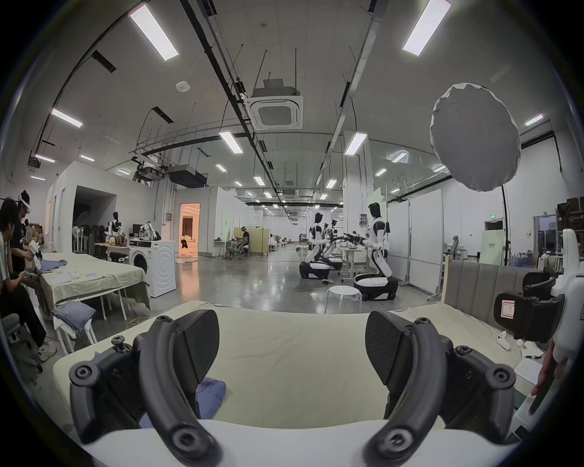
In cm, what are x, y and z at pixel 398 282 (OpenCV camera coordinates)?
(169.7, 77.6, 237.8)

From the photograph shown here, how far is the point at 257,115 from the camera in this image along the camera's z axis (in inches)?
108.85

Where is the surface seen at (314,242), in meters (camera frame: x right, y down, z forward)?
(0.507, 0.182, 4.014)

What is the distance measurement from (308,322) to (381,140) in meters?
7.890

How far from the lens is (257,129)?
324.0cm

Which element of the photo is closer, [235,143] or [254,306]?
[254,306]

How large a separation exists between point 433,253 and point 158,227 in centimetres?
889.8

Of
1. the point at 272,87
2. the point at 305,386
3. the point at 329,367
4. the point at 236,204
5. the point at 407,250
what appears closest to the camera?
the point at 305,386

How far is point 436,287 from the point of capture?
6.926 ft

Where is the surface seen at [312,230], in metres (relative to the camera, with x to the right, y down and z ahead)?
(0.474, -0.082, 4.037)

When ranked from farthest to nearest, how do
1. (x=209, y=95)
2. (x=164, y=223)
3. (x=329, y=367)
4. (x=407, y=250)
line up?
(x=164, y=223)
(x=209, y=95)
(x=407, y=250)
(x=329, y=367)

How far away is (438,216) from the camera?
214.7cm

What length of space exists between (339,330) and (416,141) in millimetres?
8333

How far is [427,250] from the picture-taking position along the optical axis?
8.092ft

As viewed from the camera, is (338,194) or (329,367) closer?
(329,367)

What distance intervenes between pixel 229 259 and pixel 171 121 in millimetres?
6071

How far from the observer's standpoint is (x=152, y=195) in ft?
19.248

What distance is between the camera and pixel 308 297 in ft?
9.260

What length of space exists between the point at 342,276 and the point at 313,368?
12.816 feet

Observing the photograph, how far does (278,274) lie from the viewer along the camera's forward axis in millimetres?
4699

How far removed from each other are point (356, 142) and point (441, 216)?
9.365ft

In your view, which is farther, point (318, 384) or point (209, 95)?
point (209, 95)

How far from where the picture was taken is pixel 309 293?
10.083 feet
